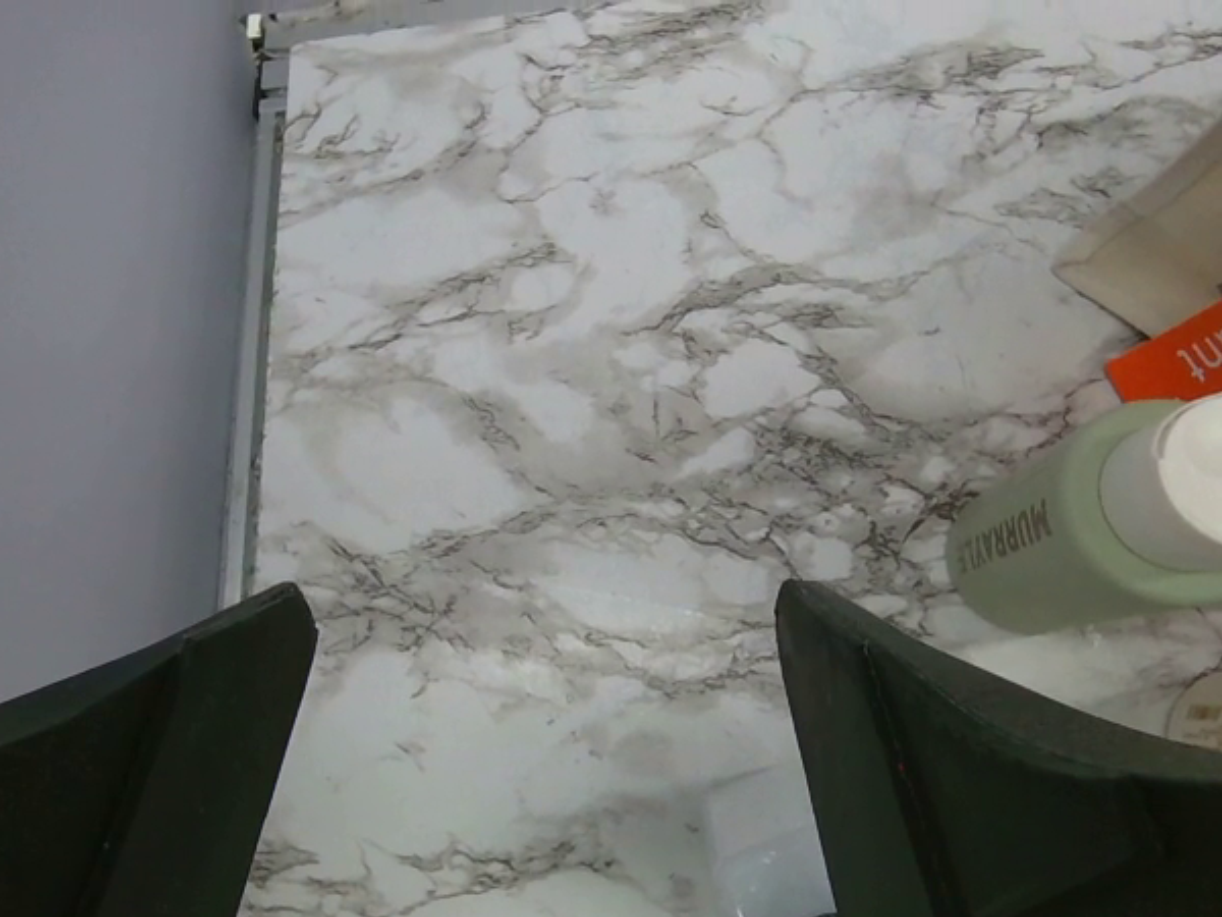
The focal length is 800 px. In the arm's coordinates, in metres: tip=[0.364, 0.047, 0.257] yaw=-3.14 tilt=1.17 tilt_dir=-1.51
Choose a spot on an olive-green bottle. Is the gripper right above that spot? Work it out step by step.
Olive-green bottle: at (1106, 530)
Where the gripper would land: (624, 682)
Error right in the image ≈ 0.162 m
Error up in the image ≈ 0.037 m
Image right, in the arm's axes = (cos(yaw), sin(yaw)) = (cos(-3.14), sin(-3.14)) = (-1.000, -0.002)
Image up, in the arm's axes = (-sin(yaw), cos(yaw)) = (0.002, -1.000)
Move = error right · image right + error up · image up = 0.162 · (-1.000, -0.002) + 0.037 · (0.002, -1.000) = (-0.162, -0.037) m
New position = tip + move = (0.364, 0.047) + (-0.162, -0.037) = (0.202, 0.010) m
Length of the move = √((-0.162)² + (-0.037)²) = 0.166 m
Lined up (within 0.02 m)? 0.166 ≥ 0.02, so no
